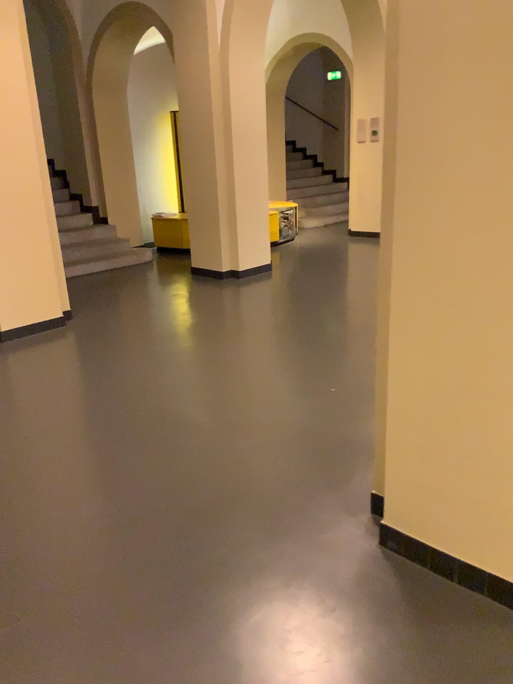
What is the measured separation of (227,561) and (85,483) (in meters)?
0.84

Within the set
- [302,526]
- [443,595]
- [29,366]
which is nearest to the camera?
[443,595]

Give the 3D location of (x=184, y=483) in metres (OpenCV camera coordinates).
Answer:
(-0.31, 0.66, 2.51)

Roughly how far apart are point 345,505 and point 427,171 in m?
1.37

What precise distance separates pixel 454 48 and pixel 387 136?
360 millimetres

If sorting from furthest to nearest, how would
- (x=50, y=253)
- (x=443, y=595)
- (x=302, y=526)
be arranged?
(x=50, y=253)
(x=302, y=526)
(x=443, y=595)

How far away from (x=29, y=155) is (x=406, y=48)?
3615mm

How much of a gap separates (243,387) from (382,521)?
156 centimetres

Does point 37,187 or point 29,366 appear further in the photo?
point 37,187

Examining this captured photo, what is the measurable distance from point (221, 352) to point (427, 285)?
98.6 inches

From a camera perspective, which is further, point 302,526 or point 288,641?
point 302,526

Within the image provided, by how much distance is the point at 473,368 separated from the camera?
164 centimetres

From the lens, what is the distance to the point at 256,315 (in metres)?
4.83

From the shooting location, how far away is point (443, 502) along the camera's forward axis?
183cm

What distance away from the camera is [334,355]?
154 inches

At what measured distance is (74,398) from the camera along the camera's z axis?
342 centimetres

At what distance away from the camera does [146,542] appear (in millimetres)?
2123

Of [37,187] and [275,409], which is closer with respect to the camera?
[275,409]

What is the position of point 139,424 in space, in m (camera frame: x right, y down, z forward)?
(-0.63, 0.49, 3.06)

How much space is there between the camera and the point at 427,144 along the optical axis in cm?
158

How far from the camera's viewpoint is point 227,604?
182cm

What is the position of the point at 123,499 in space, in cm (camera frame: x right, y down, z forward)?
(-56, 70, 239)

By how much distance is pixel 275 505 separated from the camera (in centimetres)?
233
